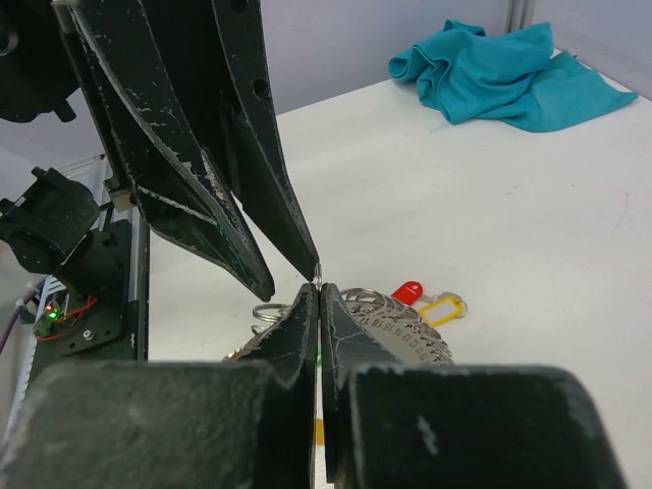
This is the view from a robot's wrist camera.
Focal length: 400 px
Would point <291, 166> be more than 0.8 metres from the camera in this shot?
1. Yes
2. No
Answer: 2.
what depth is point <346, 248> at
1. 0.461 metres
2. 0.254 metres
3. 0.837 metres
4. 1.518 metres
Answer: 1.
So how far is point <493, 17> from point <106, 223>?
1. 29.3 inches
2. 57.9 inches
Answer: 1.
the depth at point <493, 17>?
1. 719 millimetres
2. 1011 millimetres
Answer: 1.
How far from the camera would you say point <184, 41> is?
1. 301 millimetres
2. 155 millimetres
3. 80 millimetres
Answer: 2.
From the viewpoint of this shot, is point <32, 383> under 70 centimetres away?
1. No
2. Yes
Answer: 2.
